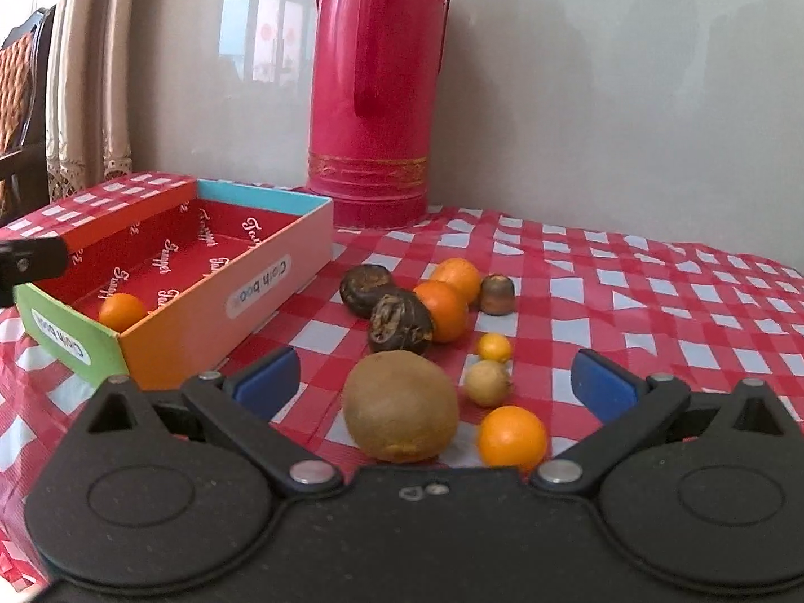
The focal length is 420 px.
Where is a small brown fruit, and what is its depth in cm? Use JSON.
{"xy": [498, 293], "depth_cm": 30.3}
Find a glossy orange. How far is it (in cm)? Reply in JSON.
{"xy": [512, 437], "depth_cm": 16.6}
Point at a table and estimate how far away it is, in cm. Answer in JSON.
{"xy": [701, 321], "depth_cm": 31.7}
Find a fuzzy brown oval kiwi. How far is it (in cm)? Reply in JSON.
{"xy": [401, 414], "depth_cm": 16.2}
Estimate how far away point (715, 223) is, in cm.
49.8
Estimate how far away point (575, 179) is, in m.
0.525
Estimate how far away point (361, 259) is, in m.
0.377
